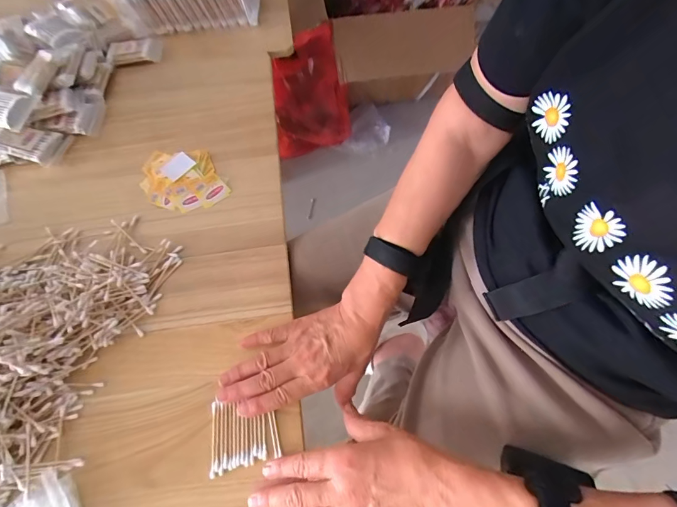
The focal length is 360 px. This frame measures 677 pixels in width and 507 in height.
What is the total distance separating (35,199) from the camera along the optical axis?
52.0 cm

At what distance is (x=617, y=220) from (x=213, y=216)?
44.0 centimetres

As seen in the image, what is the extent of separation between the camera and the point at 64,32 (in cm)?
58.0

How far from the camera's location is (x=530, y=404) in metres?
0.349

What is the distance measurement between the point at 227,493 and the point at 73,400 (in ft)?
0.649

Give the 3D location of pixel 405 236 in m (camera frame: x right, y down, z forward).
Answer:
(0.067, -0.017, 0.358)

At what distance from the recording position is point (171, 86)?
23.56 inches

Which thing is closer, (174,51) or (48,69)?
(48,69)

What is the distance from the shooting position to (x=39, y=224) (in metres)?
0.498

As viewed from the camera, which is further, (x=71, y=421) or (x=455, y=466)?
(x=71, y=421)

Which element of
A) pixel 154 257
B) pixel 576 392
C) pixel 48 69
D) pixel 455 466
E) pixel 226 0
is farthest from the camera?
pixel 226 0

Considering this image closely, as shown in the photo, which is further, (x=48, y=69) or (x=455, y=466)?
(x=48, y=69)

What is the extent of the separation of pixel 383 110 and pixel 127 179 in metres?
0.922

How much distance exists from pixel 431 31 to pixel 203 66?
28.16 inches

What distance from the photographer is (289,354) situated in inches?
15.41

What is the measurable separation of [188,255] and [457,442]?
382mm

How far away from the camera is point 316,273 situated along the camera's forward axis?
480 mm

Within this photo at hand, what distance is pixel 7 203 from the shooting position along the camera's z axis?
0.512 meters

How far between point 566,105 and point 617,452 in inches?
12.56

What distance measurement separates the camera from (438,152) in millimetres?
332

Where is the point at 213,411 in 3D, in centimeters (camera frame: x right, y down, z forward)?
(-13.3, 16.9, 38.2)

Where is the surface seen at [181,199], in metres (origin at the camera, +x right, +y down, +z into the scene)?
(-0.220, -0.076, 0.503)

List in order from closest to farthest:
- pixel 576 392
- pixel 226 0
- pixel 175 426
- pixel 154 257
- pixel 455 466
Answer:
1. pixel 455 466
2. pixel 576 392
3. pixel 175 426
4. pixel 154 257
5. pixel 226 0
